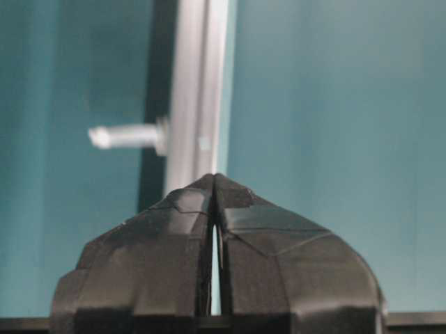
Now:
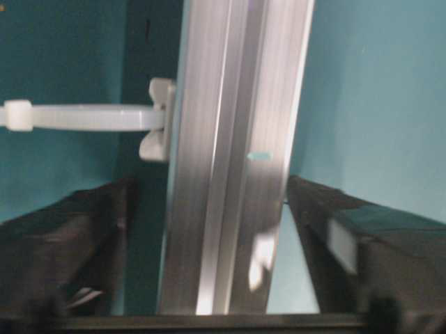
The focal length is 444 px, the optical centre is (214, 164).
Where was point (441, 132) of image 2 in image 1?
[301, 142]
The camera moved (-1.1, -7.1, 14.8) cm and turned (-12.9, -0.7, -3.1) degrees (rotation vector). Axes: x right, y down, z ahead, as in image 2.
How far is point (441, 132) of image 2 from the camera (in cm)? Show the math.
Same point in image 1: (301, 142)
Lens distortion: small
Corrected for the turn = (301, 142) rotated by (12.9, 0.7, 3.1) degrees = (314, 44)
Shift in x = 314 - 441 = -127 px
Pixels from centre = 314 - 214 = 100 px
Depth = (focal length * move right - pixels from centre * move ahead) / shift = (444 * (-1.1) - 100 * 14.8) / (-127) = (-488.4 - 1480) / (-127) = -1968.4 / (-127) = 15.5 cm
